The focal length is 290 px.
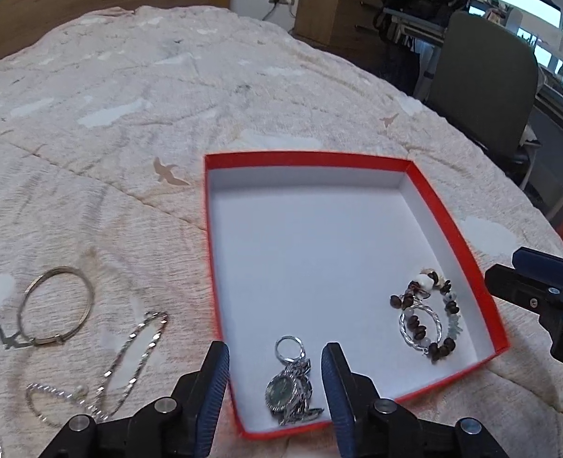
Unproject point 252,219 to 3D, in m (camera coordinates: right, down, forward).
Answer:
(-0.024, -0.008, 0.242)

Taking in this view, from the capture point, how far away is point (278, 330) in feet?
0.598

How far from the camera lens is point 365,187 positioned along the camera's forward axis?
0.292m

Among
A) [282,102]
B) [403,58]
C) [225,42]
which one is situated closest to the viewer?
[282,102]

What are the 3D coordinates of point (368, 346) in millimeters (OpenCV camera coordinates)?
(61, 79, 184)

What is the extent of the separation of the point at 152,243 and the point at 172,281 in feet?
0.131

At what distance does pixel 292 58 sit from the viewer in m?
0.654

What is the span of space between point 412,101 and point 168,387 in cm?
61.2

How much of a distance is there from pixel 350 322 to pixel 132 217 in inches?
7.56

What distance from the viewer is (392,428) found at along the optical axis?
5.8cm

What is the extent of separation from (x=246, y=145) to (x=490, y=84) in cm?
93.6

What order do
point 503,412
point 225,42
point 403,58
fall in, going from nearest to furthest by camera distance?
point 503,412 → point 225,42 → point 403,58

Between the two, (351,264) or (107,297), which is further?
(351,264)

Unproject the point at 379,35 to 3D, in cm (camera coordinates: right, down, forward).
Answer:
(54.6, -111.6, 133.5)

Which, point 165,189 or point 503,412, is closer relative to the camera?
point 503,412

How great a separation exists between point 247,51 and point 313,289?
70.7cm

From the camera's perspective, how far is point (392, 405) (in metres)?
0.067

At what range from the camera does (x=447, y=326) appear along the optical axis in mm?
202

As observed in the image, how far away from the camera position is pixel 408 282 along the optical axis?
0.226 meters

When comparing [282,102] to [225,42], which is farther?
[225,42]

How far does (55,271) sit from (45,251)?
2.7cm

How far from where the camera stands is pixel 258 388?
0.155 m

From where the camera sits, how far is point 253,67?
1.889 feet
